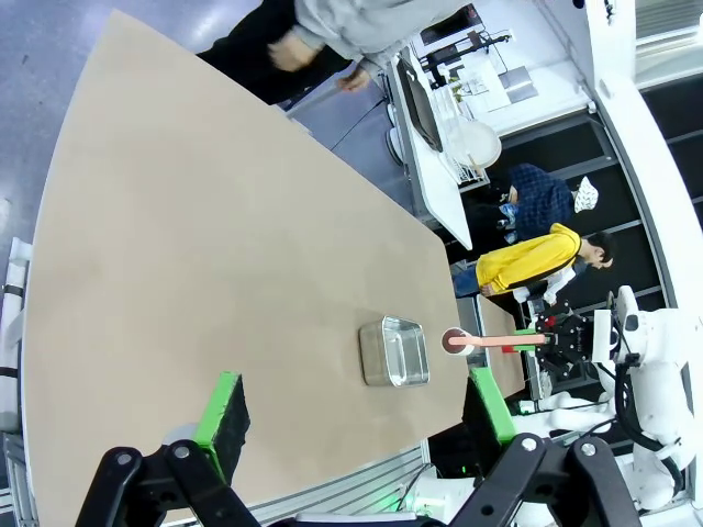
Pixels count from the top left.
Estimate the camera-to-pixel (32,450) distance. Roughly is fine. ~214 millimeters
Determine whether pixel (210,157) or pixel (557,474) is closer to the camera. pixel (557,474)
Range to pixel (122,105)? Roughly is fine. ~375 millimeters
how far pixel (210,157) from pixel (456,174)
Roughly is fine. ~1650 millimeters
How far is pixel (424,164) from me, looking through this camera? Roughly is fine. ~1442 millimeters
